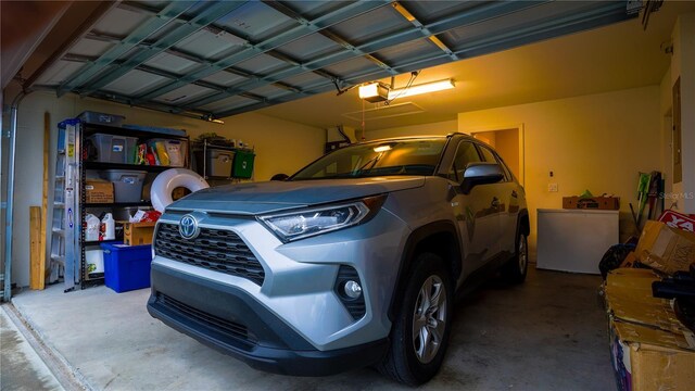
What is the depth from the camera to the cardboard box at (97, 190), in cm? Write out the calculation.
Edge pixels: (84, 191), (113, 191)
Physical size parallel to the image plane ≈ 33.8 cm
Apparent size = 113 - 84 = 29 px
Focal length ≈ 350 px
Distance from the camera = focal length · physical size / apparent size = 350 · 33.8 / 29 = 407.9 cm
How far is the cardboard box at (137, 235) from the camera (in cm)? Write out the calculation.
Edge pixels: (123, 233), (153, 233)
Physical size parallel to the image plane ≈ 34.7 cm
Apparent size = 153 - 123 = 30 px
Distance from the camera = focal length · physical size / apparent size = 350 · 34.7 / 30 = 404.8 cm
